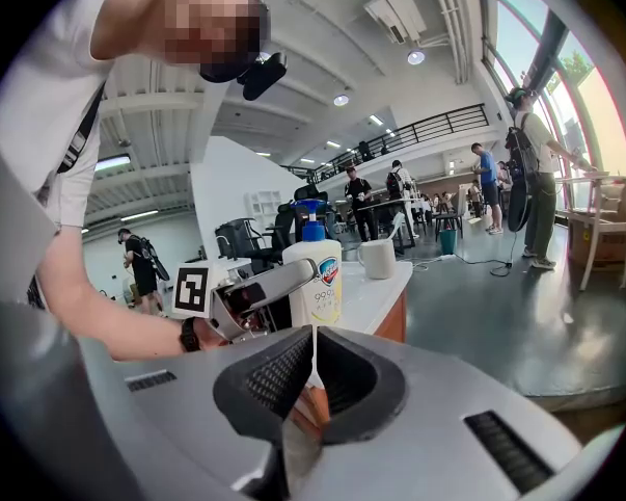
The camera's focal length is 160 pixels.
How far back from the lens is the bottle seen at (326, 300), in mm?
Roughly 224 millimetres

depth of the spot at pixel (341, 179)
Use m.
Roughly 6.757 metres

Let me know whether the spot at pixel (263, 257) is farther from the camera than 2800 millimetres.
Nope

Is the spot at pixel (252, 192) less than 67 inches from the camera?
Nope

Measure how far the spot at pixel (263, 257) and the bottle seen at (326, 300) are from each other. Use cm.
Roughly 181.1 centimetres

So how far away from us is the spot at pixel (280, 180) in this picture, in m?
Roughly 4.523 metres

